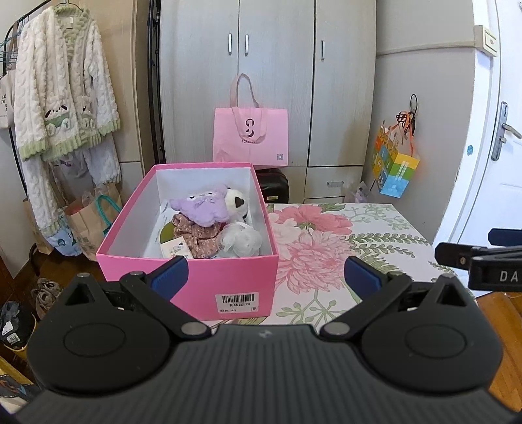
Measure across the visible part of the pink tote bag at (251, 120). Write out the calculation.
True size ≈ 30.9 cm
Edges: (214, 120), (287, 120)
Apparent size = 287 - 214 = 73 px
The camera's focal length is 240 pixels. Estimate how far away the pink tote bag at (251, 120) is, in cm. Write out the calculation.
Distance from the camera = focal length * true size / apparent size = 240 * 30.9 / 73 = 101.6 cm
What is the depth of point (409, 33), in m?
0.725
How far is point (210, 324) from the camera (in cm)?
27.4
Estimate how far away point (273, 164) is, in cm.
100.1
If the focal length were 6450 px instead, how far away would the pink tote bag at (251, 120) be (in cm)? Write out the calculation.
Distance from the camera = focal length * true size / apparent size = 6450 * 30.9 / 73 = 2730.2 cm
